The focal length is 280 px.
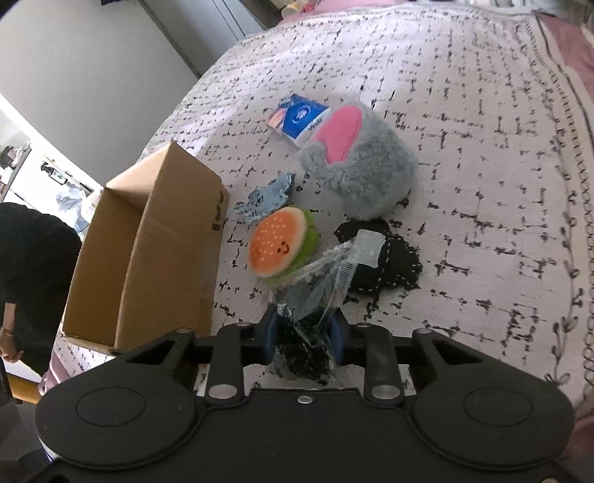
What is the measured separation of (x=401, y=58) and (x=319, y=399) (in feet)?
1.286

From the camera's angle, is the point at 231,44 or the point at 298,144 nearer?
the point at 298,144

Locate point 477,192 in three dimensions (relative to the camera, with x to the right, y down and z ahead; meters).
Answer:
(0.138, -0.042, 0.189)

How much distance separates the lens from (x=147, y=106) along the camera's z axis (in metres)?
1.241

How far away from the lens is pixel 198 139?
1.326ft

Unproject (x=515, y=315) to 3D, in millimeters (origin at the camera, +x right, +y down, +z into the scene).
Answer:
(140, 47, 142)

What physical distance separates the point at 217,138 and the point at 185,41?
144.3 centimetres

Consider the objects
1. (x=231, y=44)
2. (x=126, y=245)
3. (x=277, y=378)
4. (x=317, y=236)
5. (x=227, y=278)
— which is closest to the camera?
(x=277, y=378)

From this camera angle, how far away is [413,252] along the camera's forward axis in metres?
0.181

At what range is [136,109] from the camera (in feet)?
3.880

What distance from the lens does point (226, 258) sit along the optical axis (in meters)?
0.264

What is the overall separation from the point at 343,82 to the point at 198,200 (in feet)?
0.767

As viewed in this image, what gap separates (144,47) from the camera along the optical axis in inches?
42.25

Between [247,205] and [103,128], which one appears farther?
[103,128]

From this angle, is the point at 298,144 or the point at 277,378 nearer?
the point at 277,378

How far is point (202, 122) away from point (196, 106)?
88mm

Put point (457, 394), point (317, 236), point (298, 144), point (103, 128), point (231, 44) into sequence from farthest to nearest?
1. point (231, 44)
2. point (103, 128)
3. point (298, 144)
4. point (317, 236)
5. point (457, 394)

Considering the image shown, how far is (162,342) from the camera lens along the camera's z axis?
0.079 metres

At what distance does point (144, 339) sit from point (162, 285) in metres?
0.047

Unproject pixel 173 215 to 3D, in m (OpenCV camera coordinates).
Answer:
(-0.114, -0.025, 0.222)

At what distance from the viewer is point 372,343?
0.271ft

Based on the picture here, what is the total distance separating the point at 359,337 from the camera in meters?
0.094

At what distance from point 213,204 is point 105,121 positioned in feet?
4.436
